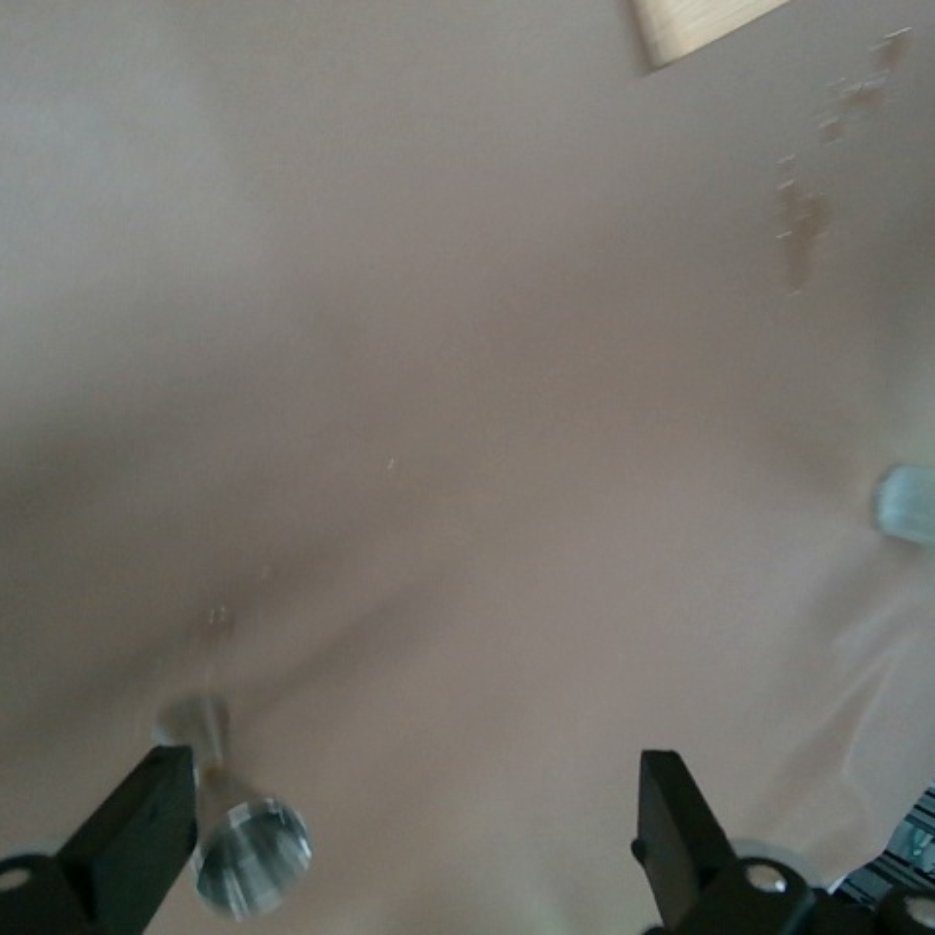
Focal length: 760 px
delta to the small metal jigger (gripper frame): Left 80 millimeters; down 110 millimeters; forward 141 millimeters
